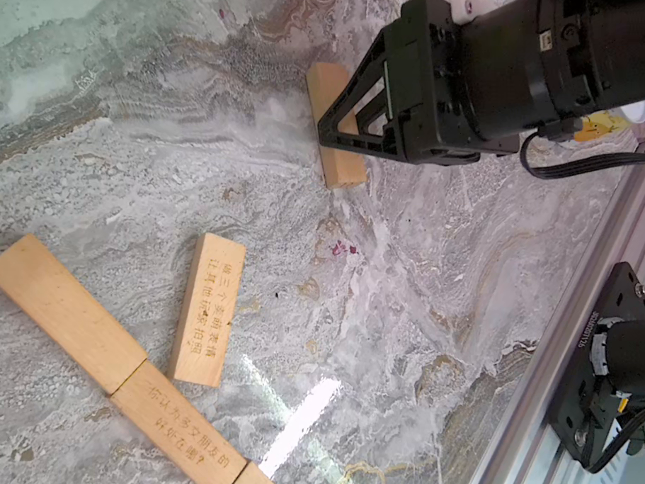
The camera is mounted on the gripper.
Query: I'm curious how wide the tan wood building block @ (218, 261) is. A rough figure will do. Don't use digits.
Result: one inch
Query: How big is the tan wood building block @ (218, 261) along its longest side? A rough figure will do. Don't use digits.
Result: three inches
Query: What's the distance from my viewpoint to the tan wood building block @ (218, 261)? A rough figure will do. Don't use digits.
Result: ten inches
